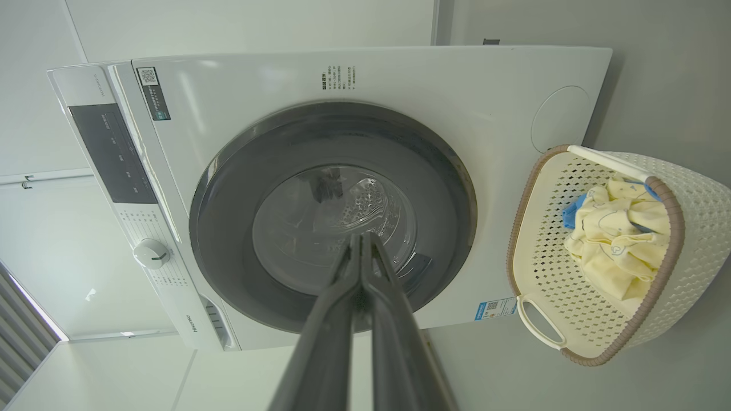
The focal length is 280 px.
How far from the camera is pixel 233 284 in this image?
0.493 m

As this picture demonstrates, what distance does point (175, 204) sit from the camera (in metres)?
0.431

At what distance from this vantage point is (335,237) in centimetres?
56.7

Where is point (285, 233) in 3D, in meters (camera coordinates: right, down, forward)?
(-0.147, 0.050, 0.528)

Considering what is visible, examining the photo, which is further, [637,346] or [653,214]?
[637,346]

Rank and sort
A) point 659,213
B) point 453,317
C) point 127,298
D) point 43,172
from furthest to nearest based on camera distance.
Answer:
point 127,298 → point 43,172 → point 453,317 → point 659,213

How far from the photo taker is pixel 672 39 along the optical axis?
1.196ft

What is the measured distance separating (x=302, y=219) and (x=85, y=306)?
1.284 metres

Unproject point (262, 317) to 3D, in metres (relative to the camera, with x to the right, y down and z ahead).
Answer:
(-0.196, 0.213, 0.544)

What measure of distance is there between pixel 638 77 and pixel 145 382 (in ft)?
5.711

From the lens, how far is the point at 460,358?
1.142 m

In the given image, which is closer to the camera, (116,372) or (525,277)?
(525,277)

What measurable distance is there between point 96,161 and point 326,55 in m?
0.353

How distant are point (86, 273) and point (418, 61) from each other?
1418 mm

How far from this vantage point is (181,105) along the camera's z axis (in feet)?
1.204

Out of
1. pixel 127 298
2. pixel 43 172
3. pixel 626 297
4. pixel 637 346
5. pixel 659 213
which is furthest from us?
pixel 127 298

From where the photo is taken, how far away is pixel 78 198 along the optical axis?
927mm

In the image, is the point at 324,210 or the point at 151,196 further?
the point at 324,210

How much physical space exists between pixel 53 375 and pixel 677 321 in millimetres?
1933

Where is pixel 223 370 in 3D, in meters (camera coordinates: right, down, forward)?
(-0.597, 0.693, 1.188)

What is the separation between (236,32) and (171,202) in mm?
662

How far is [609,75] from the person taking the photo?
46.4 cm

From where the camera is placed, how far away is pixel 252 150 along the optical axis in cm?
37.6
